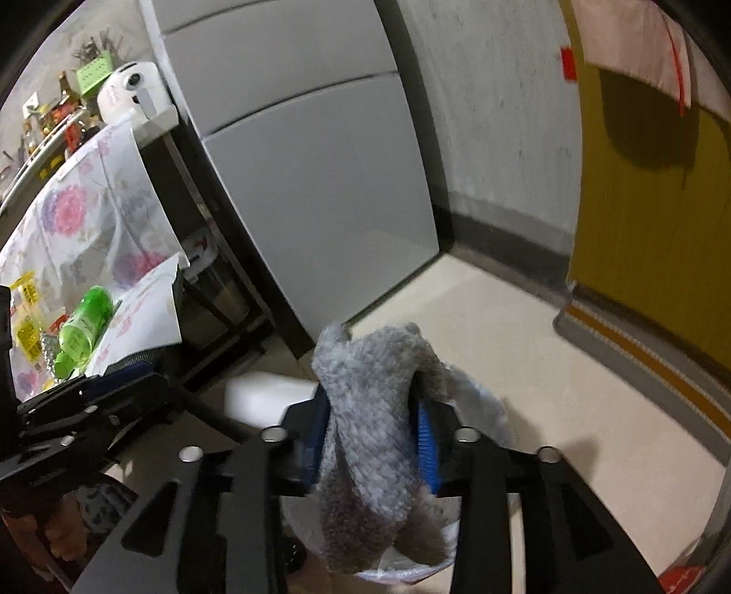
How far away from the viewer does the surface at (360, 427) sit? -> about 9.4 cm
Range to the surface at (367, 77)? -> about 48.9 cm
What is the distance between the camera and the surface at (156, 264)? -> about 44.1 cm
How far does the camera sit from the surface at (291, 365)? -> about 78.0 cm
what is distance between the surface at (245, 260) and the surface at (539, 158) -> about 78.9 cm
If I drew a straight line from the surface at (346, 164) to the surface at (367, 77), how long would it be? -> about 23.5 cm
